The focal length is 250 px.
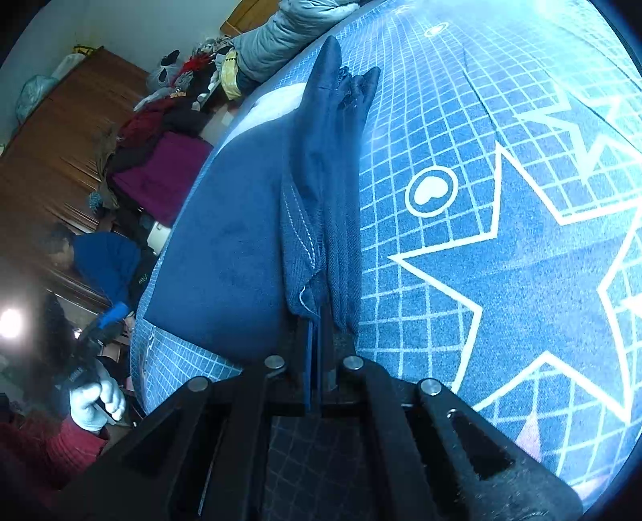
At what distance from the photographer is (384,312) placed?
0.326ft

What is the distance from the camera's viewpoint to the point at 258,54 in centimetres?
87.4

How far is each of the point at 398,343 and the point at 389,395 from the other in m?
0.030

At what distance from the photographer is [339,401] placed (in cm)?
6.8

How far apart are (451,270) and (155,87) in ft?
7.578

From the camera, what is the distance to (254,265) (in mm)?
145

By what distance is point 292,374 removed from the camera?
0.254 feet

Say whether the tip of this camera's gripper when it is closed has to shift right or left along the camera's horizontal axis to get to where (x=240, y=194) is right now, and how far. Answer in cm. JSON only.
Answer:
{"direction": "left", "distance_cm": 5.8}

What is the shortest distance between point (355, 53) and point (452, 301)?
0.379 meters

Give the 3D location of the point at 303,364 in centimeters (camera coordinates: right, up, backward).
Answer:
(-0.4, -3.8, -8.1)

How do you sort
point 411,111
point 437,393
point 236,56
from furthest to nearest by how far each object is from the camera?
point 236,56
point 411,111
point 437,393

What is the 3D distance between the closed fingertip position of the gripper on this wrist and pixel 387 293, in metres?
0.045

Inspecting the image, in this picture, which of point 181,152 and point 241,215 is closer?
point 241,215

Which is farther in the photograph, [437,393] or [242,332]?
[242,332]

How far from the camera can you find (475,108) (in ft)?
0.318

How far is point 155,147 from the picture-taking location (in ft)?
3.590

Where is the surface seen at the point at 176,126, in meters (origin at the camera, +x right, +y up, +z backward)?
(-0.824, 0.779, -1.165)

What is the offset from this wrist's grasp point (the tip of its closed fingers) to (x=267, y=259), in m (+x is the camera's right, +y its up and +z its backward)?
(-0.028, 0.035, -0.012)

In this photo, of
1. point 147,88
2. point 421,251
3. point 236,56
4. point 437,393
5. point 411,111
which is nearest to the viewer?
point 437,393

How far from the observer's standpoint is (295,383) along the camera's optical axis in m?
0.074

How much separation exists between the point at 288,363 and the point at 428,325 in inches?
2.10

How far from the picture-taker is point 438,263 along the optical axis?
3.54 inches

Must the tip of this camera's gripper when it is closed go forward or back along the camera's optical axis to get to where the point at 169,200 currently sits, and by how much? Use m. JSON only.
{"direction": "forward", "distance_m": 1.003}

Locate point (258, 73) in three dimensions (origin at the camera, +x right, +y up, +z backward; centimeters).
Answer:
(-28.0, 92.0, -97.3)

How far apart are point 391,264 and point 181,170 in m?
1.429

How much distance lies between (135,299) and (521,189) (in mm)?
1285

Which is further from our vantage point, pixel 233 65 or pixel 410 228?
pixel 233 65
